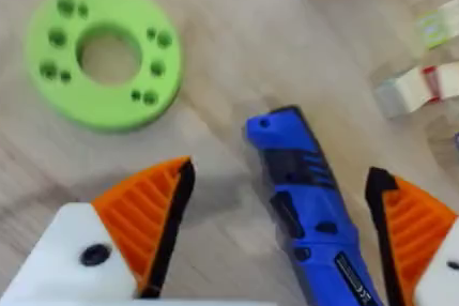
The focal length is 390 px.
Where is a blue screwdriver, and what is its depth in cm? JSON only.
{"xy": [311, 229], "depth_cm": 25.3}
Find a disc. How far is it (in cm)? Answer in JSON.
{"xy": [104, 55], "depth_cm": 25.0}
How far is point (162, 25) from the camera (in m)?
0.25
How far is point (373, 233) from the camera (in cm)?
33.0
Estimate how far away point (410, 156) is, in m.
0.35
